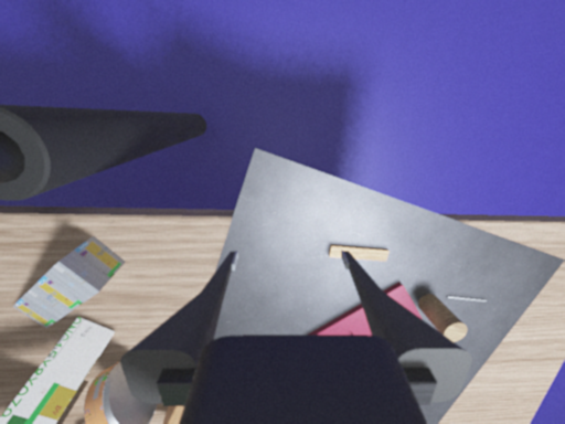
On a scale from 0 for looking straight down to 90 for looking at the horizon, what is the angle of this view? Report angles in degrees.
approximately 21°

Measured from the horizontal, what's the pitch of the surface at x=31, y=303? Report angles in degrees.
approximately 22°

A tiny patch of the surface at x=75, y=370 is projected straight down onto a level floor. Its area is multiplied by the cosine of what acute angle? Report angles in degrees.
approximately 60°

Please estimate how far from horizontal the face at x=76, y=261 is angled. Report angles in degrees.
approximately 90°

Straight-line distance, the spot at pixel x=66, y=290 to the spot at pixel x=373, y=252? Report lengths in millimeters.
approximately 347 mm

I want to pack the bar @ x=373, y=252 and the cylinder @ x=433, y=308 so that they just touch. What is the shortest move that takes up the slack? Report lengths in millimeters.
approximately 93 mm

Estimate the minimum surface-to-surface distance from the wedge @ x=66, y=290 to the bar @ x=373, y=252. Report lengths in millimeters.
approximately 247 mm

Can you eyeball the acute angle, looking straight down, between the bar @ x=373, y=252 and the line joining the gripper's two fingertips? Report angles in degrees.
approximately 8°

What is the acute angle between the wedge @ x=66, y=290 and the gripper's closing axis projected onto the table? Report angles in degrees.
approximately 38°

